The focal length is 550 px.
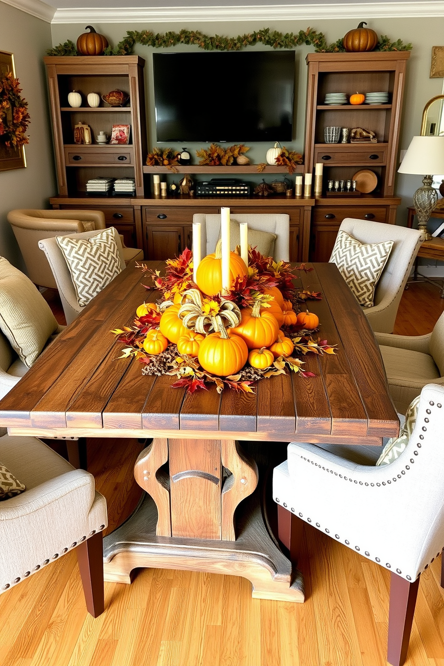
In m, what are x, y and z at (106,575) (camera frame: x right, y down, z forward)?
(-0.39, 0.83, 1.87)

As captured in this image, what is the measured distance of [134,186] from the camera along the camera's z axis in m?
5.32

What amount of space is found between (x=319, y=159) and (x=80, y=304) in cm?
310

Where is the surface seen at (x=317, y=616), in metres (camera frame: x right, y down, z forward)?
(0.30, 0.90, 1.73)

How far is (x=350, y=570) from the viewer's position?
192 centimetres

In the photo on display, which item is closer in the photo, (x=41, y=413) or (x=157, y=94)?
(x=41, y=413)

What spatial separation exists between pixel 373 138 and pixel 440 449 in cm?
451

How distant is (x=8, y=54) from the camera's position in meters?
4.33

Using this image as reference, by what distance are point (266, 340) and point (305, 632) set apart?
2.96 feet

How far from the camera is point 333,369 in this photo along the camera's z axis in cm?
172

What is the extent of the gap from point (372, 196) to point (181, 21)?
2.40 meters

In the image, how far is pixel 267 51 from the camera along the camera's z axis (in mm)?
4977

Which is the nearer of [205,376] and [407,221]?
[205,376]

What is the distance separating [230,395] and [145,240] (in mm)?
3903

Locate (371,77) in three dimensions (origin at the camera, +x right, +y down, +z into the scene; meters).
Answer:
(1.39, -2.39, 5.11)

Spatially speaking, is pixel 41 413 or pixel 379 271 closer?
pixel 41 413

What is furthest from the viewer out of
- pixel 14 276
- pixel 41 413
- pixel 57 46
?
pixel 57 46

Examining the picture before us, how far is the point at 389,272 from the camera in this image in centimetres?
311

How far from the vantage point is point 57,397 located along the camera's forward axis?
153 cm

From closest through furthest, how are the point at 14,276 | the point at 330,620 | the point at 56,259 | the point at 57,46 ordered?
1. the point at 330,620
2. the point at 14,276
3. the point at 56,259
4. the point at 57,46

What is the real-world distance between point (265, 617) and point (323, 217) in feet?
13.0

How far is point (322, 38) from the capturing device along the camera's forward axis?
196 inches

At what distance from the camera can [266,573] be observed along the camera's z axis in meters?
1.78
